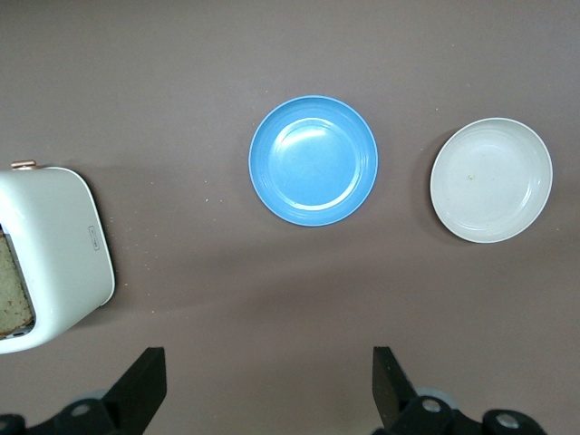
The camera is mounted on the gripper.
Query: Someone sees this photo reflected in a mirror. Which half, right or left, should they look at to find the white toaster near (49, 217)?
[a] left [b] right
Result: [b] right
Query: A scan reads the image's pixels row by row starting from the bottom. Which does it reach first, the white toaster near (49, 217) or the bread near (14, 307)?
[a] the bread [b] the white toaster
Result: [a] the bread
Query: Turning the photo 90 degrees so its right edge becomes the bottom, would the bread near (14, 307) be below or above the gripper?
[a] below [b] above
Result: [b] above
